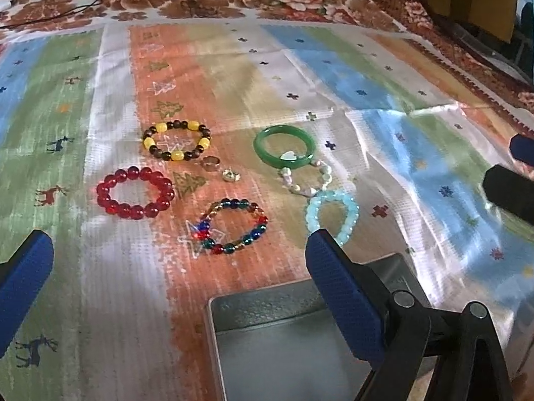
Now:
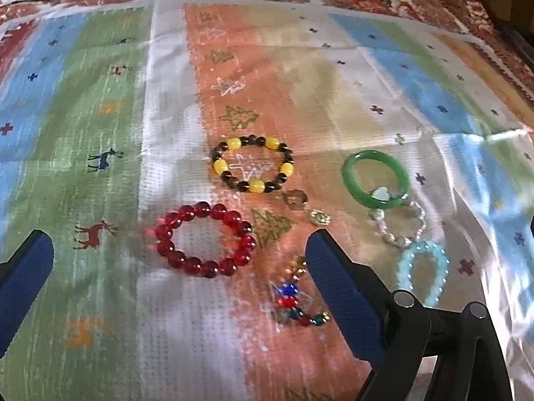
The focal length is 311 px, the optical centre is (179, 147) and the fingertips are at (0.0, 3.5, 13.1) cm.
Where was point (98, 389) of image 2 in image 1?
[47, 302]
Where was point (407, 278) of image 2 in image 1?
[314, 219]
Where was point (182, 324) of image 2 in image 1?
[114, 251]
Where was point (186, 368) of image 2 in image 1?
[117, 283]
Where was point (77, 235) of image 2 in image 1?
[37, 197]
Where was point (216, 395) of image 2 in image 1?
[143, 306]
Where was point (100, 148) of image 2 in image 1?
[56, 136]
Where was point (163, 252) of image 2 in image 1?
[101, 203]
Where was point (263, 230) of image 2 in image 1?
[182, 186]
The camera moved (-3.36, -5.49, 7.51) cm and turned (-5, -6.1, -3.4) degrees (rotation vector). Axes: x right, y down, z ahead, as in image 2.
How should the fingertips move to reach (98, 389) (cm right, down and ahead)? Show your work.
In image 1: (47, 302)
Lens distortion: too large to triangulate
Depth ≈ 14.7 cm
Right of the camera ≈ -5.1 cm
Down from the camera ≈ 15.2 cm
Offset = (right, down, depth) - fingertips = (-5.1, 15.2, 14.7) - (0.0, 3.5, 13.1) = (-5.1, 11.7, 1.6) cm
If I closed now, would that point be between the fingertips? no
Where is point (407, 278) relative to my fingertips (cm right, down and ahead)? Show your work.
In image 1: (314, 219)
Lens distortion: too large to triangulate
Depth ≈ 19.1 cm
Right of the camera ≈ 19.1 cm
Down from the camera ≈ 11.0 cm
Offset = (right, down, depth) - fingertips = (19.1, 11.0, 19.1) - (0.0, 3.5, 13.1) = (19.1, 7.5, 6.0) cm
If I closed now, would that point be between the fingertips? no
